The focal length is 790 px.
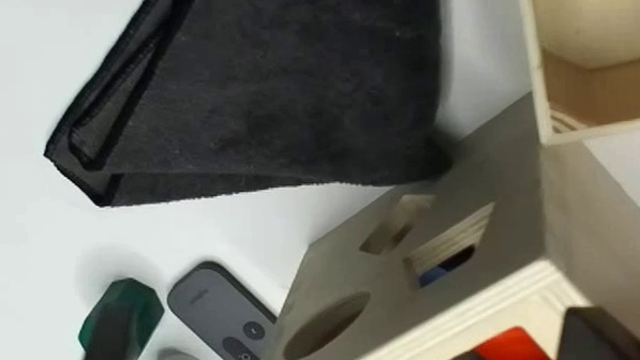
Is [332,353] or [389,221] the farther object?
[389,221]

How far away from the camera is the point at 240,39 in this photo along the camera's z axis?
36.7 cm

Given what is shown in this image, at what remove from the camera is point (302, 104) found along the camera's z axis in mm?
368

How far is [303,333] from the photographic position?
33.6 cm

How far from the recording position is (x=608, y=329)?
151mm

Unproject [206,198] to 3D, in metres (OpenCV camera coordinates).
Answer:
(-0.062, 0.010, 0.425)

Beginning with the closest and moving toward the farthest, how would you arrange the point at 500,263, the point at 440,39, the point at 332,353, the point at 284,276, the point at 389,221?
the point at 500,263 < the point at 332,353 < the point at 440,39 < the point at 389,221 < the point at 284,276

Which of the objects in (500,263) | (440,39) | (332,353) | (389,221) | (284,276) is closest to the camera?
(500,263)

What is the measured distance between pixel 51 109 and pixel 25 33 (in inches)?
1.69

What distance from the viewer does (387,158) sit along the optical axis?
1.176 feet

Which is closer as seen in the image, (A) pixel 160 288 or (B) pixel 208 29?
(B) pixel 208 29

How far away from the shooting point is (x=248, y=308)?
0.446m

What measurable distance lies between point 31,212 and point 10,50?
0.101m

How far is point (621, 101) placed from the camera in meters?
0.327

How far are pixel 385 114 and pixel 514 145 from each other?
0.054m

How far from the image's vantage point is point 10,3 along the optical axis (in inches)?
15.58

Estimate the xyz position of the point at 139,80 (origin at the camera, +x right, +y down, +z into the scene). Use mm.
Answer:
(-90, -50, 389)

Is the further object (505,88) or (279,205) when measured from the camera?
(279,205)

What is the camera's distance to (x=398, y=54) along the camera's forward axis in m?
0.345

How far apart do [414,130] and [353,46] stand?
45 mm

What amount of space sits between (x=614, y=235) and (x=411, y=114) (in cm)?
9.3

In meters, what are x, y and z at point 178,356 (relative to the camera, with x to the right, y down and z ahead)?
(-0.088, 0.110, 0.480)

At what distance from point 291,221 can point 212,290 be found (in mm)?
66
